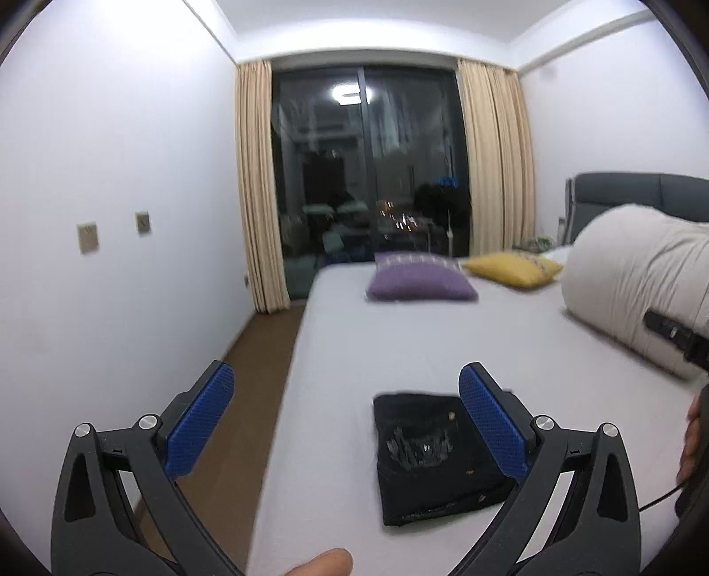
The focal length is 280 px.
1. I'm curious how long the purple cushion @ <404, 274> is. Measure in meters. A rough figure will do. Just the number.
0.36
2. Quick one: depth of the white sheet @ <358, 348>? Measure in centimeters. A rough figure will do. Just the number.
69
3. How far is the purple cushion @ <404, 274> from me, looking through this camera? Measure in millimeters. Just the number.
1014
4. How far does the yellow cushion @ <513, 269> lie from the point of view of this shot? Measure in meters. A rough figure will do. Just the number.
1.06
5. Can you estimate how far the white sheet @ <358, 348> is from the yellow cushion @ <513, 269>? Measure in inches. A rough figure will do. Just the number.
33
